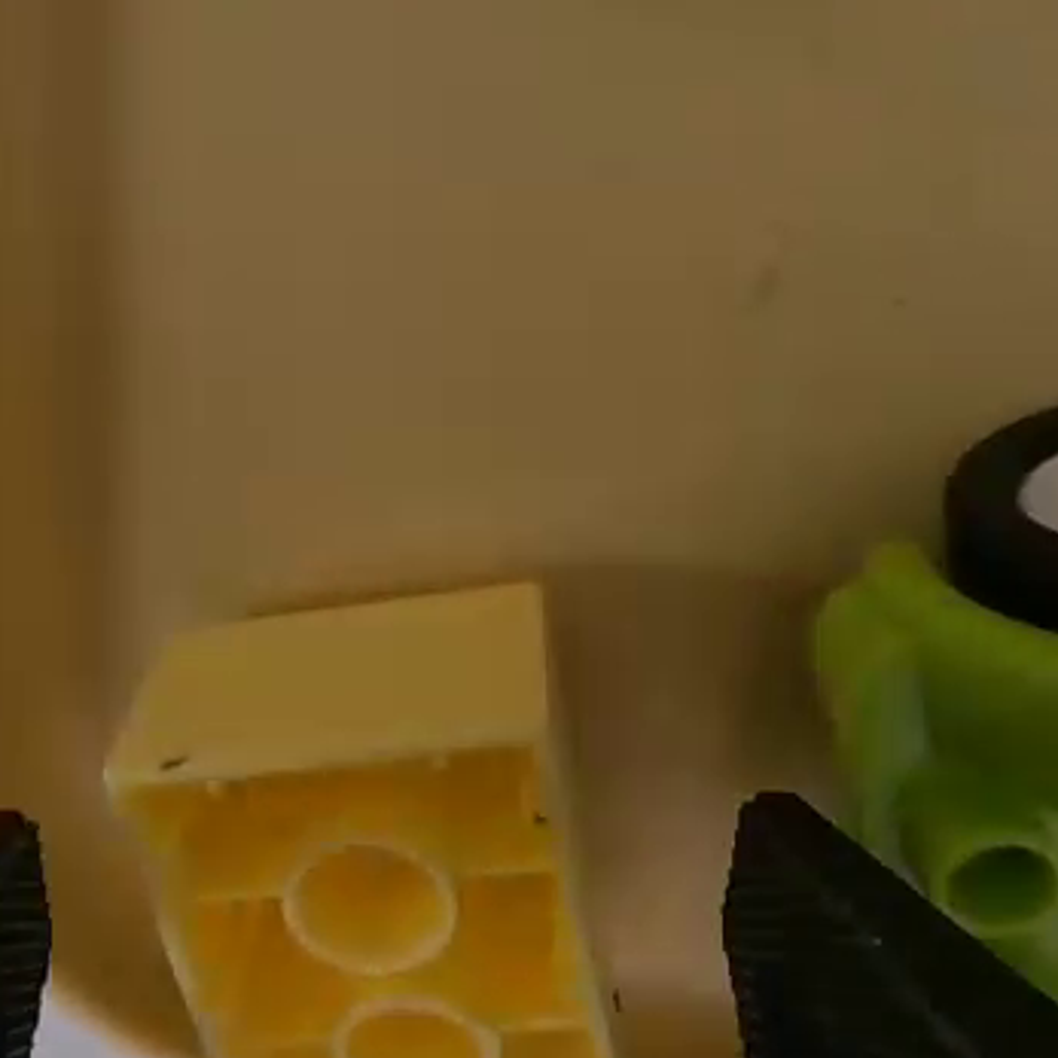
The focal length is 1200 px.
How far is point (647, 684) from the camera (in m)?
0.106
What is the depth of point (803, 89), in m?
0.086
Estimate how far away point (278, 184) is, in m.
0.093
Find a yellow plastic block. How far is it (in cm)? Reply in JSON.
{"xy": [339, 791], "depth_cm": 8.9}
